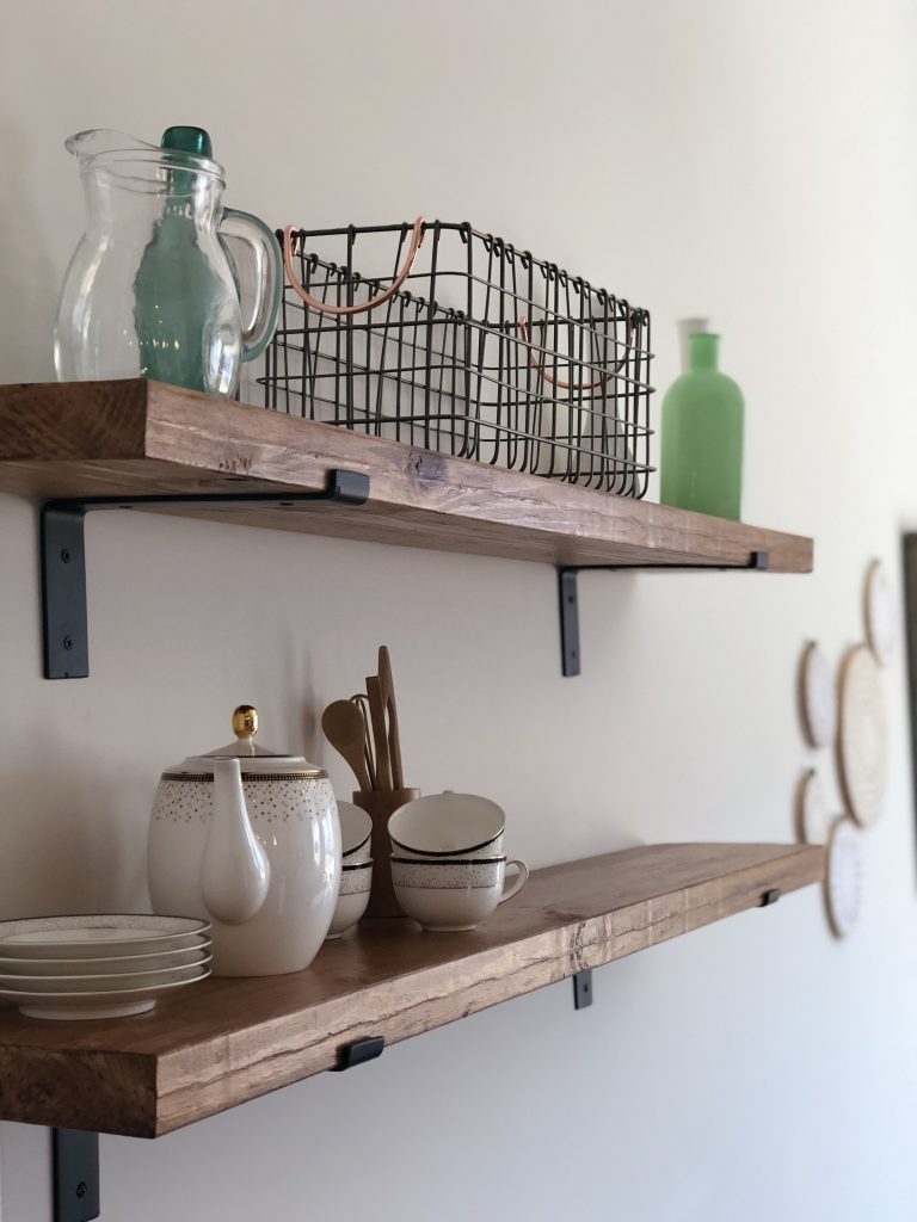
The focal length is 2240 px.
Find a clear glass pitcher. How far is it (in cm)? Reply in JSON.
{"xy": [164, 269], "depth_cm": 166.2}
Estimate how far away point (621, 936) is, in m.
2.088
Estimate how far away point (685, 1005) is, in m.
2.926
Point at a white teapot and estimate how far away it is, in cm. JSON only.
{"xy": [247, 852], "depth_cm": 167.8}
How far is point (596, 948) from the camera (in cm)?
203.7
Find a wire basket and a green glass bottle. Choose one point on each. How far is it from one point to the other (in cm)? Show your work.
Wire basket: pixel (465, 351), depth ≈ 206.8 cm
Green glass bottle: pixel (179, 282), depth ≈ 165.6 cm
Offset in the image plane ≈ 21.3 cm
Depth offset = 206.8 - 165.6 = 41.2 cm
Distance = √(offset in the image plane² + depth offset²) = √(21.3² + 41.2²) = 46.4 cm
